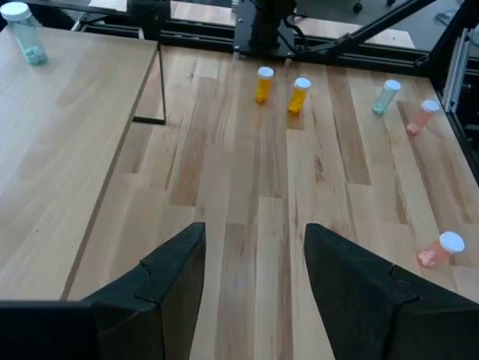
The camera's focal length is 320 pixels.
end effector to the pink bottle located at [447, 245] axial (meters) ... 0.245
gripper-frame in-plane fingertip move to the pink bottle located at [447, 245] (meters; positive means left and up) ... -0.252, -0.149
